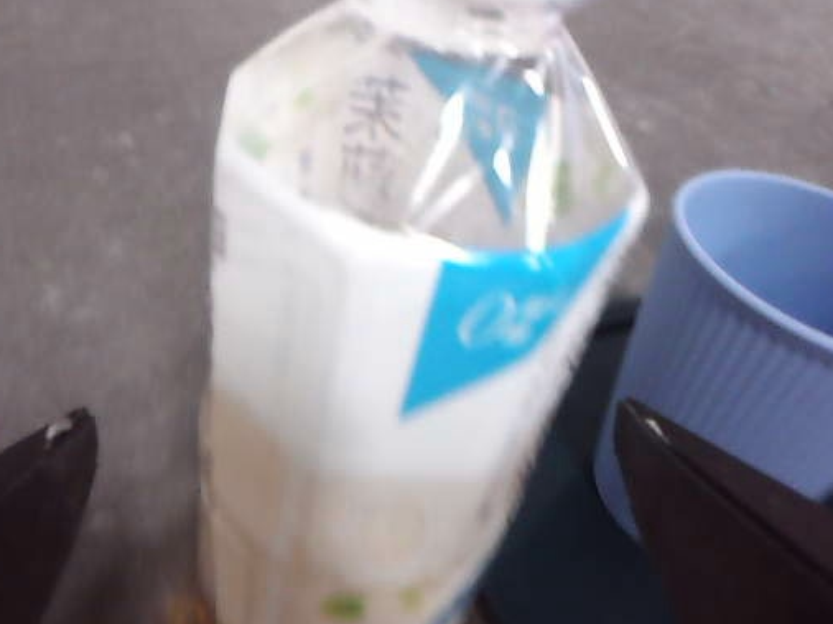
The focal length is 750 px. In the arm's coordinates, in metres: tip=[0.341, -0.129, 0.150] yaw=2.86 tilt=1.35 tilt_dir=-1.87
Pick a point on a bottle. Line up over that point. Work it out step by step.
Bottle: at (432, 195)
Going straight down, the gripper lands at: (364, 425)
Offset right in the image ≈ 0.005 m
Offset up in the image ≈ -0.002 m
Image right, in the arm's axes = (cos(yaw), sin(yaw)) = (cos(2.86), sin(2.86)) = (-0.961, 0.278)
Image up, in the arm's axes = (-sin(yaw), cos(yaw)) = (-0.278, -0.961)
Move = offset right × image right + offset up × image up = 0.005 × (-0.961, 0.278) + (-0.002) × (-0.278, -0.961) = (-0.004, 0.003) m
Target = tip + move = (0.341, -0.129) + (-0.004, 0.003) = (0.337, -0.126) m
Distance to move = √((-0.004)² + 0.003²) = 0.005 m
Lined up before the move (within 0.02 m)? 0.005 < 0.02, so yes
